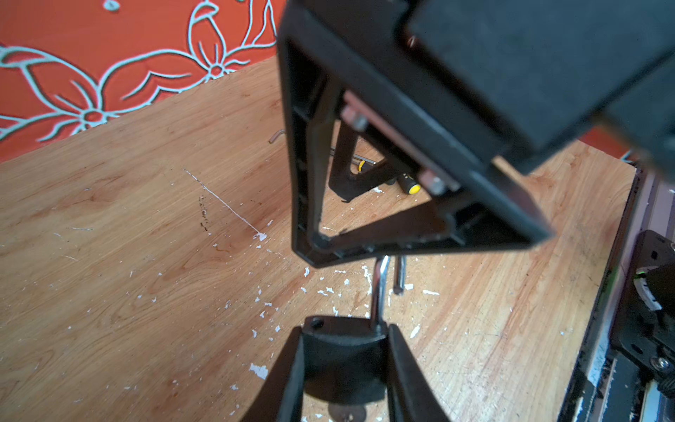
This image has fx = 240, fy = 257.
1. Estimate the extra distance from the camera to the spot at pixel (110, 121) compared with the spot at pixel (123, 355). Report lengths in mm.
Approximately 181 millimetres.
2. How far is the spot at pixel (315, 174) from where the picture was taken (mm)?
Approximately 68 millimetres.
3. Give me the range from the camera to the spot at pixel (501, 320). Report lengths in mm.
Approximately 271 millimetres.
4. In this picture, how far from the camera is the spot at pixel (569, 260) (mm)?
Approximately 316 millimetres.
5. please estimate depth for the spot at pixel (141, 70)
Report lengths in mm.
Approximately 435 millimetres.
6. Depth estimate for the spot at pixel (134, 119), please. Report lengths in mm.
Approximately 423 millimetres.
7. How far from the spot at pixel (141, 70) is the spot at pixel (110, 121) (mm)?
Approximately 103 millimetres.
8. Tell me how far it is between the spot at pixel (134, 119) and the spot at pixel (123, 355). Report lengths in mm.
Approximately 372 millimetres.
